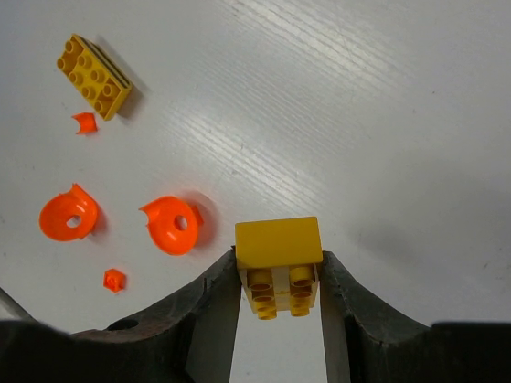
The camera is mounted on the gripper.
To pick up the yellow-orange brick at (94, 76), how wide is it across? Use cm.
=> 3.6 centimetres or so.
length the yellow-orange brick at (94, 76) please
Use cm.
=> 6.2 centimetres or so.
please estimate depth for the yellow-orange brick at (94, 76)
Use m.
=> I'd say 0.273 metres.
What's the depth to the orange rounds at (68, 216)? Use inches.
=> Looks like 12.9 inches.
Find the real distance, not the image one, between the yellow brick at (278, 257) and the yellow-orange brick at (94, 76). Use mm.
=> I'd say 239 millimetres.
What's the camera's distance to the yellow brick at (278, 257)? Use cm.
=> Its depth is about 13.0 centimetres.
